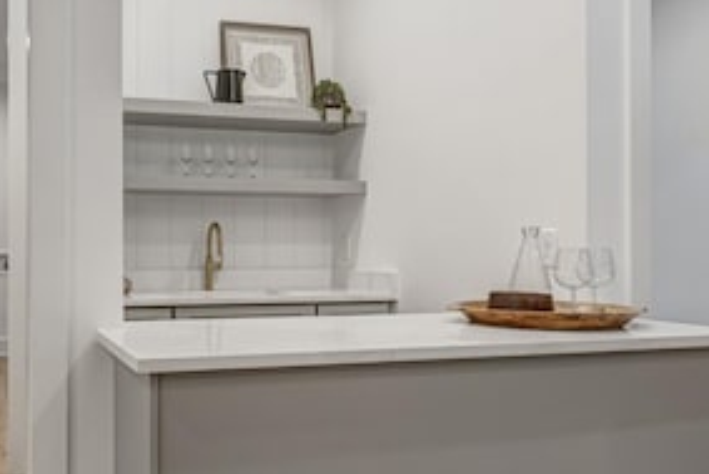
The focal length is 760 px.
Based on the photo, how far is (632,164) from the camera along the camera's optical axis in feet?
8.70

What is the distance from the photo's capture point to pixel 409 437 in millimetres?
1674

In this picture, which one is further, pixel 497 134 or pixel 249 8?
pixel 249 8

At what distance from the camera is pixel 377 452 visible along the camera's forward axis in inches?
64.4

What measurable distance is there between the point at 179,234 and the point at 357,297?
94 centimetres

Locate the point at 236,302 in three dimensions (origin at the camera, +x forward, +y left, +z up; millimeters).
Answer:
(3438, 552, -300)

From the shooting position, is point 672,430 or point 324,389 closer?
point 324,389

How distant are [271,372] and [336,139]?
278 cm

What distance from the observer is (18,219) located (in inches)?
130

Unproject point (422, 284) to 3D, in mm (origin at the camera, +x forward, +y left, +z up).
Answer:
(3477, -269, -213)

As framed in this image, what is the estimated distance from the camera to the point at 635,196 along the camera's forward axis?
8.67 feet

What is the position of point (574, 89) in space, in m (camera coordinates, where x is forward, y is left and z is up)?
(2.62, -0.67, 0.47)

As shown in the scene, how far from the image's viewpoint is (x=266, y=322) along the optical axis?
6.73 feet

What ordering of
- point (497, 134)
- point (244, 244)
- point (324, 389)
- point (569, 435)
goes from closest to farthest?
point (324, 389) < point (569, 435) < point (497, 134) < point (244, 244)

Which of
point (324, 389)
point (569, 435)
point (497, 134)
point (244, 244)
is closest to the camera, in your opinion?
point (324, 389)

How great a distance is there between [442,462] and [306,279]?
247 cm

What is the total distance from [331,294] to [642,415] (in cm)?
184

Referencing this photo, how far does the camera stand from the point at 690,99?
4592 mm

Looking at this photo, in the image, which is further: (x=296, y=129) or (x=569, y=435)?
(x=296, y=129)

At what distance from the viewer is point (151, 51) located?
146 inches

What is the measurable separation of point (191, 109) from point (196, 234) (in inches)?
26.5

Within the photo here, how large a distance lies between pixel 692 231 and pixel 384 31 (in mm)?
2085

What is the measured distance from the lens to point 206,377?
1.46 meters
